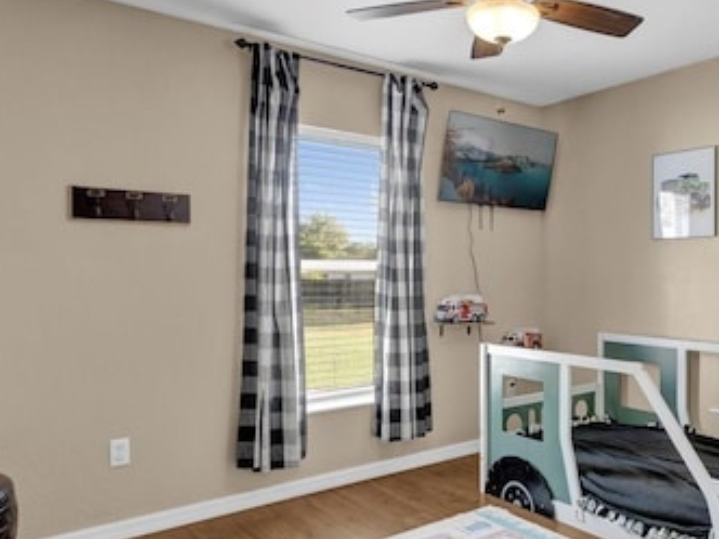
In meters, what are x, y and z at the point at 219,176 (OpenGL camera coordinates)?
(-0.64, 0.45, -3.34)

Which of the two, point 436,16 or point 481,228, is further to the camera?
point 481,228

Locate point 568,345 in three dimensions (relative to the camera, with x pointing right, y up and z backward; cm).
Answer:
(142, -51, -426)

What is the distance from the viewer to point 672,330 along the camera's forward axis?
353 centimetres

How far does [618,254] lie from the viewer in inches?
153

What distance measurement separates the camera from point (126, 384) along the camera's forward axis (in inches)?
123

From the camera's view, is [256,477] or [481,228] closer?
[256,477]

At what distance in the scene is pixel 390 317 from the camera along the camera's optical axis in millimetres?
3721

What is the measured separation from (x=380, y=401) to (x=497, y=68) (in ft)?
6.64

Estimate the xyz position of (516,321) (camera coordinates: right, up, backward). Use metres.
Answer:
(1.08, -0.36, -4.37)

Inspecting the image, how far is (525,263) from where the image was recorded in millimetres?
4397

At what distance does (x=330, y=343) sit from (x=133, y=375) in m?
1.02

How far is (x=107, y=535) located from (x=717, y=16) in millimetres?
3573

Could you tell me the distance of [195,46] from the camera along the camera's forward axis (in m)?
3.29

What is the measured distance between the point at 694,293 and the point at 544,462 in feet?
4.45

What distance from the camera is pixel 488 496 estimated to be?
3295 millimetres

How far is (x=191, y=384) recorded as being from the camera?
129 inches

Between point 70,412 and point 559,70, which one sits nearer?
point 70,412

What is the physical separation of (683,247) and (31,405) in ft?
10.7

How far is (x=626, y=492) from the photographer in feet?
8.30

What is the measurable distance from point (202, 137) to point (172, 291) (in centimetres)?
74
